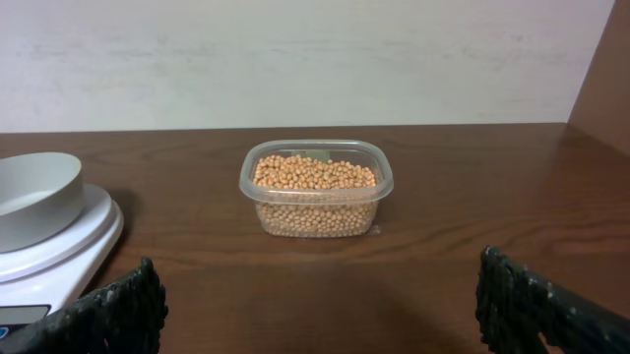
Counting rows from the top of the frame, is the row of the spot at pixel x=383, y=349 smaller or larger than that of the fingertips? Larger.
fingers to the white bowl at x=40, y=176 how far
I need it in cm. 38.9 centimetres.
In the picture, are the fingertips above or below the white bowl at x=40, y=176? Below.
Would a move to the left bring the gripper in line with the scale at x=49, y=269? Yep.
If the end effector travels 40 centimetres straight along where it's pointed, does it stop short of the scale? Nope.
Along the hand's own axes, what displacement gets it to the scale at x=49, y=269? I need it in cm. Left: 23.6 centimetres; down: 12.4 centimetres; forward: 14.9 centimetres.
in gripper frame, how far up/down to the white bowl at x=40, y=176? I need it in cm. Down: 7.4 centimetres.
